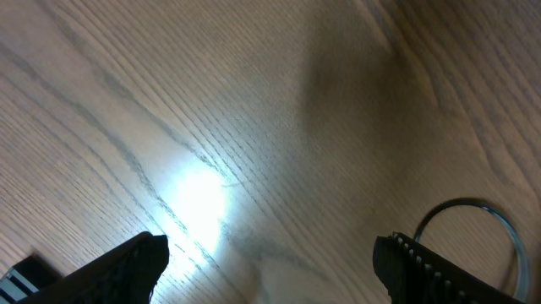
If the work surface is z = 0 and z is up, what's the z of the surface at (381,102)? 0.0 centimetres.
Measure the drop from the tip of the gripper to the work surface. 16.1 centimetres.
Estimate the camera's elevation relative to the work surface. 24.9 centimetres.
